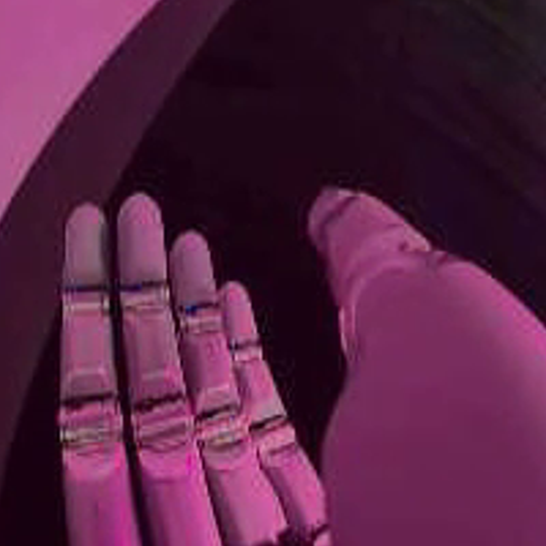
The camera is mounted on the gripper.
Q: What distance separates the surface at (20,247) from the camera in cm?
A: Approximately 21.2cm
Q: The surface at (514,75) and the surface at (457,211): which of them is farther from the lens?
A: The surface at (514,75)
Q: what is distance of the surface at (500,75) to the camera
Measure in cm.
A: Approximately 104.7cm
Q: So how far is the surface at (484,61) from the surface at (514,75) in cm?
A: Approximately 15.0cm
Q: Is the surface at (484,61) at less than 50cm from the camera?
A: Nope
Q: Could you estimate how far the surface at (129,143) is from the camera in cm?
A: Approximately 33.9cm
